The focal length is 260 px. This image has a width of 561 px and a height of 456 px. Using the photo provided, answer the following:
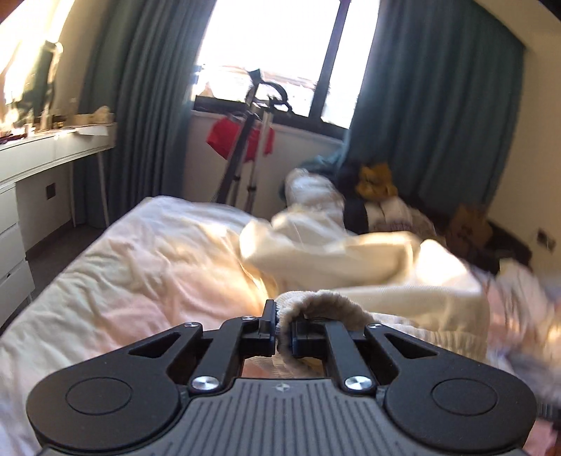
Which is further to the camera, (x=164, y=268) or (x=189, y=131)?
(x=189, y=131)

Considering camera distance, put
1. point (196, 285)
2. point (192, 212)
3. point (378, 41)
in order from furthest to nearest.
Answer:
point (378, 41), point (192, 212), point (196, 285)

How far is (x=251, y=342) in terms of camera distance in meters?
0.090

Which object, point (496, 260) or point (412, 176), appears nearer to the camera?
point (496, 260)

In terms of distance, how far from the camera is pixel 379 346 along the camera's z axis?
7.7cm

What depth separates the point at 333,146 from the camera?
1520 mm

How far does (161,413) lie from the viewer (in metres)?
0.046

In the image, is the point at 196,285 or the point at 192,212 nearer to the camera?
the point at 196,285

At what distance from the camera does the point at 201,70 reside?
1.393 metres

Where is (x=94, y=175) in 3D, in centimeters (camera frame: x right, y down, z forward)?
(-134.1, -48.2, 140.1)

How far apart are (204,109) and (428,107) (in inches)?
56.65

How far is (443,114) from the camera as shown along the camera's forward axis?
1.342m

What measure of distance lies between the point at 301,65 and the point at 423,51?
83.3cm

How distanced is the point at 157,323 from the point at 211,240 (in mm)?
202

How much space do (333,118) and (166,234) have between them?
4.923 ft

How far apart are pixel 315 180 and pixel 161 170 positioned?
3.171 feet

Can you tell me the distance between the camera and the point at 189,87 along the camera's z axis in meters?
1.272

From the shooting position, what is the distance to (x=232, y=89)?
148.2 cm

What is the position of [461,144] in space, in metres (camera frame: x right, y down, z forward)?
(1.214, -0.700, 1.412)

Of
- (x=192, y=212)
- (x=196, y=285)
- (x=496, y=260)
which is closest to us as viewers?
(x=196, y=285)

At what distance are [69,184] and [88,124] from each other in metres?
0.521

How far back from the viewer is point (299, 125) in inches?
60.47

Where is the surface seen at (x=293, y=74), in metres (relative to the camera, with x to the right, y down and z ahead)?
(0.040, -1.139, 1.471)
